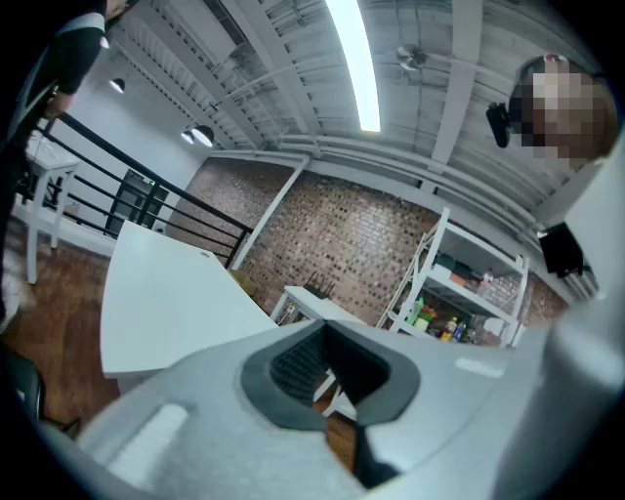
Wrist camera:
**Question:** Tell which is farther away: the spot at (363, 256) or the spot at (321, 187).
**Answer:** spot at (321, 187)

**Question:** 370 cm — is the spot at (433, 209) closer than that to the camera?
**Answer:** Yes

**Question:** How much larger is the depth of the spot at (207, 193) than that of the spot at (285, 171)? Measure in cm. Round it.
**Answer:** 81

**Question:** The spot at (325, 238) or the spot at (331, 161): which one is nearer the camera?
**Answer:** spot at (325, 238)

